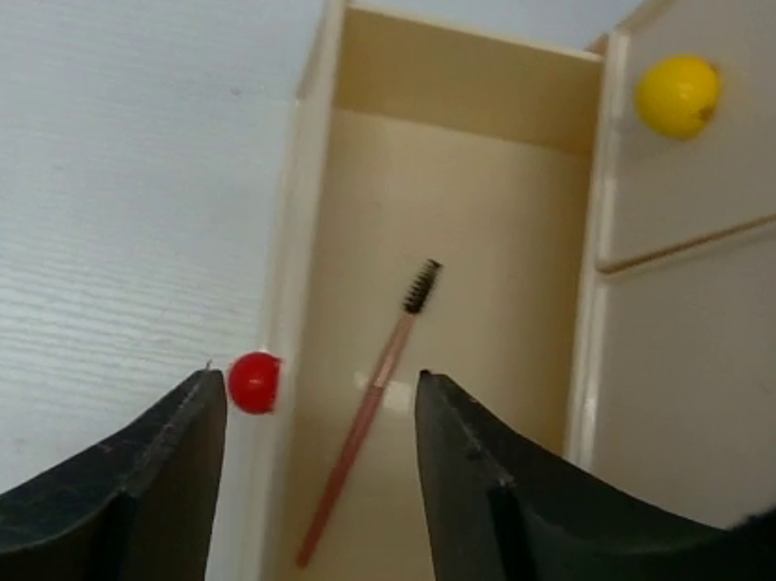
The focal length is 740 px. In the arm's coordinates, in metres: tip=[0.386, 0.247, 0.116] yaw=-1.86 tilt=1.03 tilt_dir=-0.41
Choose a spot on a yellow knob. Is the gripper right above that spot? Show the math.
Yellow knob: at (678, 95)
Going straight down, the gripper lands at: (273, 395)
Offset right in the image ≈ 0.083 m
Offset up in the image ≈ 0.067 m
Image right, in the arm's axes = (cos(yaw), sin(yaw)) = (cos(-1.86), sin(-1.86)) = (-0.285, -0.958)
Image up, in the arm's axes = (-sin(yaw), cos(yaw)) = (0.958, -0.285)
Move = offset right × image right + offset up × image up = 0.083 × (-0.285, -0.958) + 0.067 × (0.958, -0.285) = (0.041, -0.099) m
New position = tip + move = (0.386, 0.247) + (0.041, -0.099) = (0.427, 0.148) m
Distance to move = √(0.041² + (-0.099)²) = 0.107 m
Lined up (within 0.02 m)? 0.107 ≥ 0.02, so no
